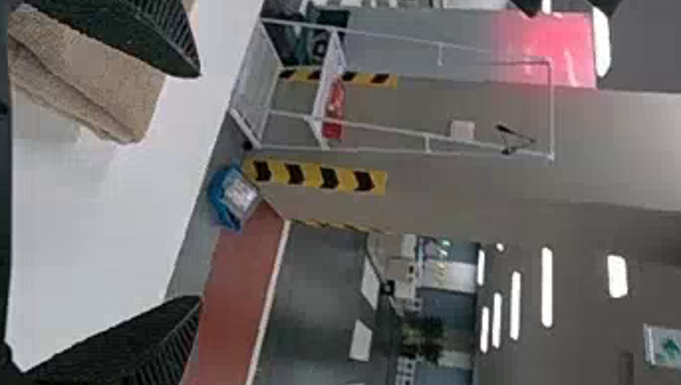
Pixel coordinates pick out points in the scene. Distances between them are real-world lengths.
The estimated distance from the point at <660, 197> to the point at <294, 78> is 2.0 m.
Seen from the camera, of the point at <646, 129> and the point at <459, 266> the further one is the point at <459, 266>.
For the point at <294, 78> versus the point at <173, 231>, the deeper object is the point at <294, 78>.
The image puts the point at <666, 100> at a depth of 2.1 m.
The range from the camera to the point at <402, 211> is 2.5 m.
